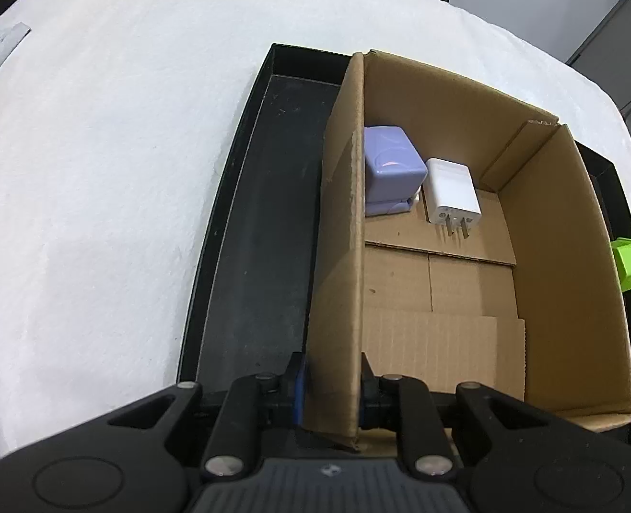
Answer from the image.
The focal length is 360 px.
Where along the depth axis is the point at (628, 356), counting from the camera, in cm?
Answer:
About 12.0 centimetres from the camera.
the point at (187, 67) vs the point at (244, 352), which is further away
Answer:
The point at (187, 67) is more distant.
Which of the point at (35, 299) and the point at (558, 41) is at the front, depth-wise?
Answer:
That's the point at (35, 299).
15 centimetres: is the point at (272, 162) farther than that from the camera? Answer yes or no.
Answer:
yes
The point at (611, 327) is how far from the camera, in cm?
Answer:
Around 13.6 centimetres.
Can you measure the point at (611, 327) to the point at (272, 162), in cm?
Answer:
24.2 centimetres
